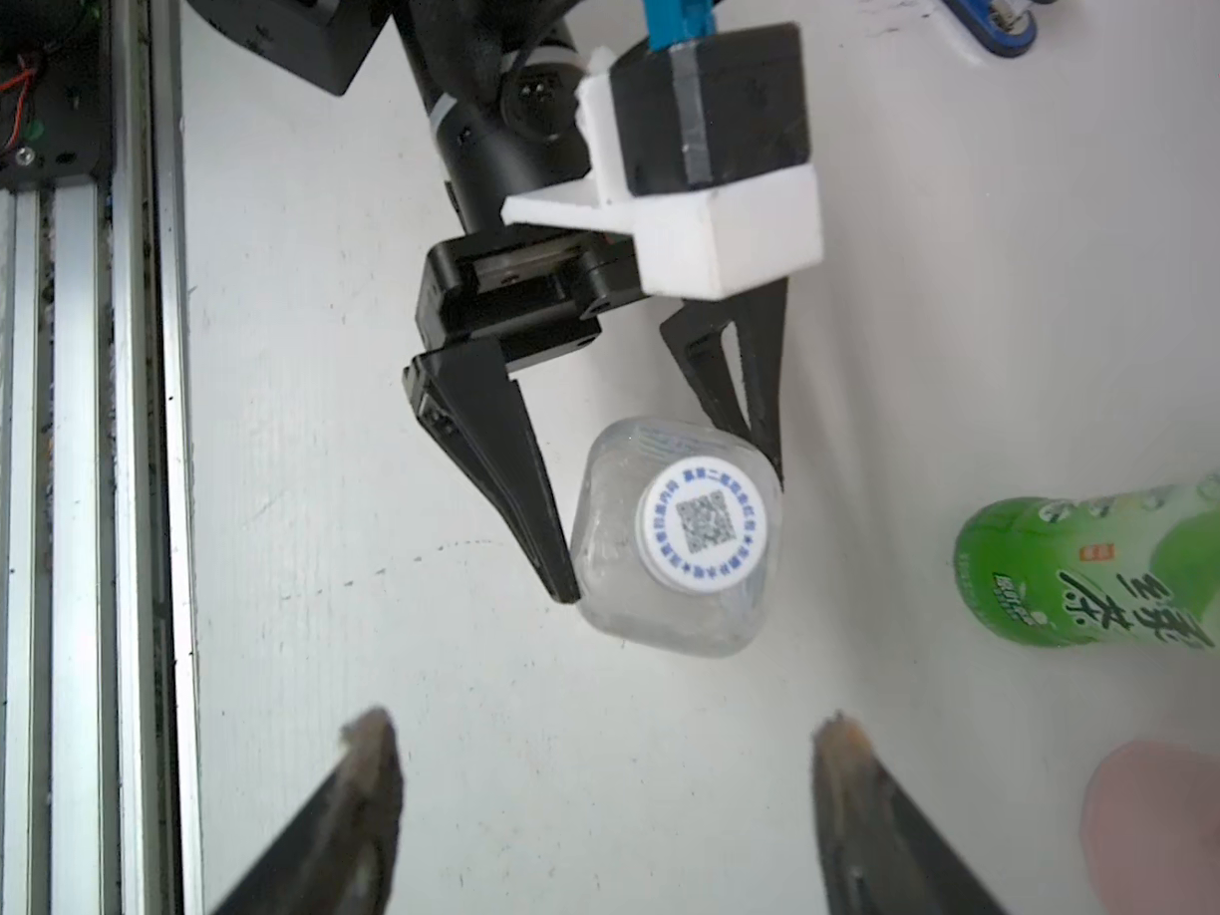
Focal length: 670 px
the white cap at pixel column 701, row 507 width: 1.2 in.
